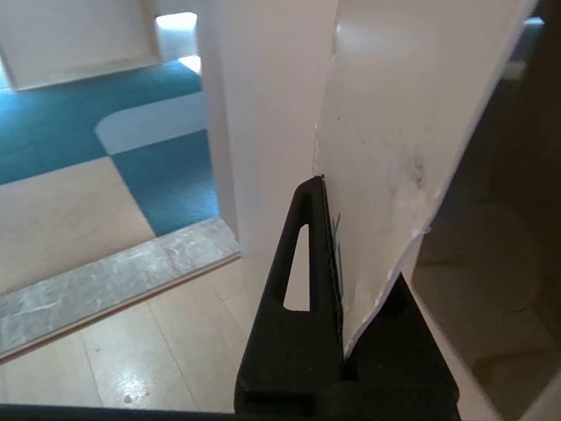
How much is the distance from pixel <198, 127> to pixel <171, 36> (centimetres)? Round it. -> 142 cm
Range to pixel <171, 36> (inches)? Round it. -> 127 in
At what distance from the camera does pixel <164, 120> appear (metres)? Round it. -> 2.34 m
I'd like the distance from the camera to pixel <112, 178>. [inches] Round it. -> 74 in
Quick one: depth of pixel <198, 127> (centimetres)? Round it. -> 224 cm
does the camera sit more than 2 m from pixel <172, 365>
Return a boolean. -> false
